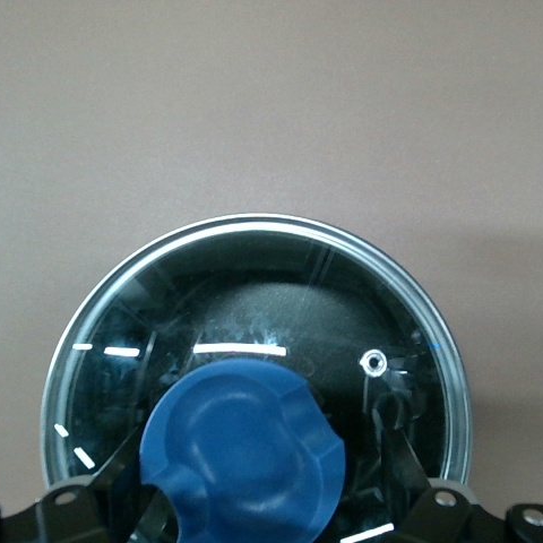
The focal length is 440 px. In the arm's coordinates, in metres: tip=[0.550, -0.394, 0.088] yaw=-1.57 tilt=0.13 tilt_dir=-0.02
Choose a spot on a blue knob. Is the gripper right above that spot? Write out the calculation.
Blue knob: pixel (246, 447)
Where the gripper would land: (271, 442)
Gap right in the picture ≈ -0.005 m
Gap up in the picture ≈ 0.009 m
Picture right, in the arm's axes = (cos(yaw), sin(yaw)) = (cos(-1.57), sin(-1.57)) = (0.001, -1.000)
Picture up, in the arm's axes = (-sin(yaw), cos(yaw)) = (1.000, 0.001)
Move = gap right × picture right + gap up × picture up = -0.005 × (0.001, -1.000) + 0.009 × (1.000, 0.001) = (0.009, 0.005) m
New position = tip + move = (0.550, -0.394) + (0.009, 0.005) = (0.559, -0.389) m
Length of the move = √(0.009² + 0.005²) = 0.010 m
Lined up (within 0.02 m)? 0.010 < 0.02, so yes
